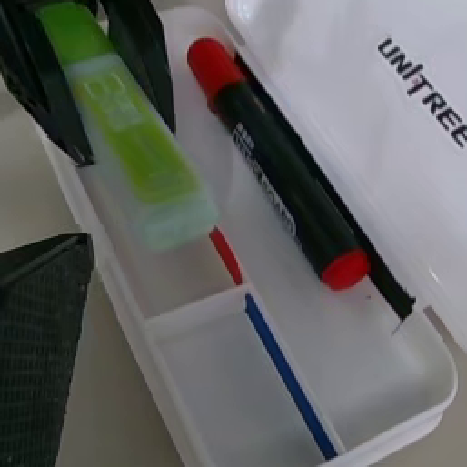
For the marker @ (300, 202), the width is 1.7 cm.
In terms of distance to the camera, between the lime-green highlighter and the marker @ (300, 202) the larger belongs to the marker.
